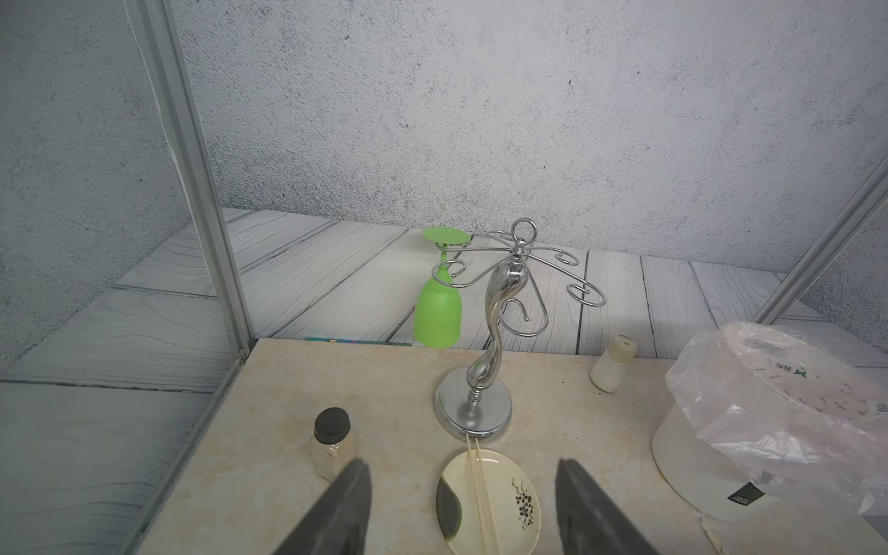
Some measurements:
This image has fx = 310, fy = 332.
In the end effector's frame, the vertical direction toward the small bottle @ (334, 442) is down.
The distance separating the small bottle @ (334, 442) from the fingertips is 35.3 centimeters.
